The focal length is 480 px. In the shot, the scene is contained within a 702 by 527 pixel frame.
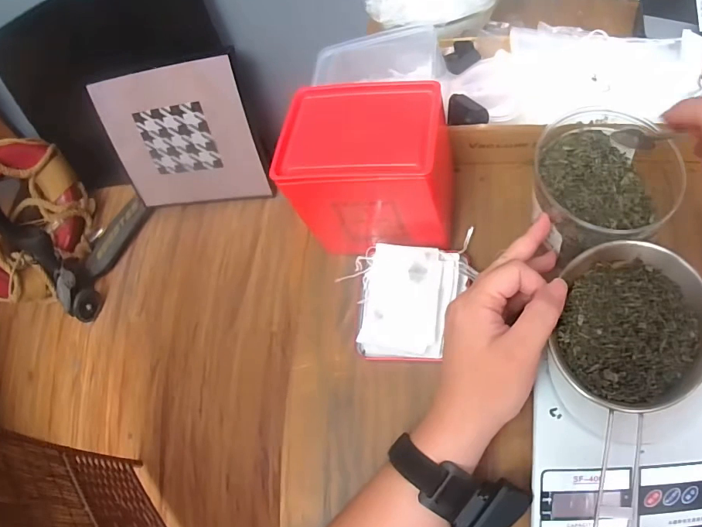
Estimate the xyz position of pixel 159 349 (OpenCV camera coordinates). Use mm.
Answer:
(-556, 236, 1258)

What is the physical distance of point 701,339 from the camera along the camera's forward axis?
25.7 cm

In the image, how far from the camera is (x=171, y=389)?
3.956 ft

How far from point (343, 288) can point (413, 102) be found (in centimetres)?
17.1

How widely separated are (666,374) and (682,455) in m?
0.080

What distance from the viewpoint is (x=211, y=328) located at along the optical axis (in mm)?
1257

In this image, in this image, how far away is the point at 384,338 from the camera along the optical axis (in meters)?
0.380

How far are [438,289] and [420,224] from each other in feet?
0.173

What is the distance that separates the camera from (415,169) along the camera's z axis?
320 mm

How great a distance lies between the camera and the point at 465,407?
28.6 centimetres

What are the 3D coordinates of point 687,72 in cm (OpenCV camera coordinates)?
(31.4, -19.1, 35.1)

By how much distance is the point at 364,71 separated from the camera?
1.536 ft

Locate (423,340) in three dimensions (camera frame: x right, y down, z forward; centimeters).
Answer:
(5.5, 5.9, 36.2)

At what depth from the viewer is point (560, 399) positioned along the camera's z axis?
1.035ft

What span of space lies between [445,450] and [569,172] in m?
0.233

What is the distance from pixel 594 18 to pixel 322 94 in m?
0.369

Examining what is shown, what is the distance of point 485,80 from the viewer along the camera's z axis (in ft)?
1.393

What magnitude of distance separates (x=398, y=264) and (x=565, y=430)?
0.183 metres
